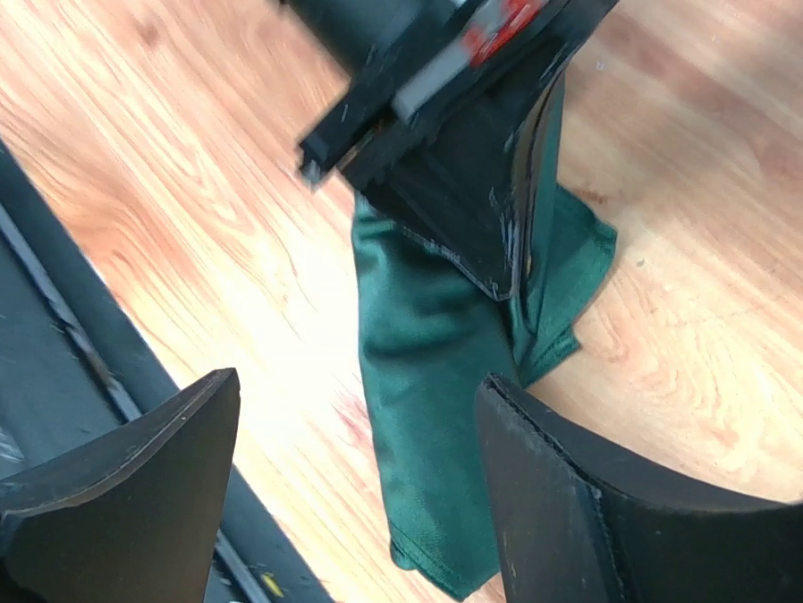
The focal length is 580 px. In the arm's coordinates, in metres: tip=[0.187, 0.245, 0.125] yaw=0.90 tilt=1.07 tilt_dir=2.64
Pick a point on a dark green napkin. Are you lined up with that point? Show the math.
Dark green napkin: at (444, 336)
Going straight down, the gripper lands at: (417, 396)
Error right in the picture ≈ 0.010 m
Error up in the picture ≈ 0.023 m
Picture right, in the arm's axes = (cos(yaw), sin(yaw)) = (cos(0.90), sin(0.90)) = (0.622, 0.783)
Picture up, in the arm's axes = (-sin(yaw), cos(yaw)) = (-0.783, 0.622)
Move = error right * picture right + error up * picture up = 0.010 * (0.622, 0.783) + 0.023 * (-0.783, 0.622) = (-0.012, 0.022) m
Goal = tip + move = (0.187, 0.245) + (-0.012, 0.022) = (0.175, 0.267) m
Distance to move = sqrt((-0.012)^2 + 0.022^2) = 0.025 m
Lined up (within 0.02 m)? 0.025 >= 0.02, so no
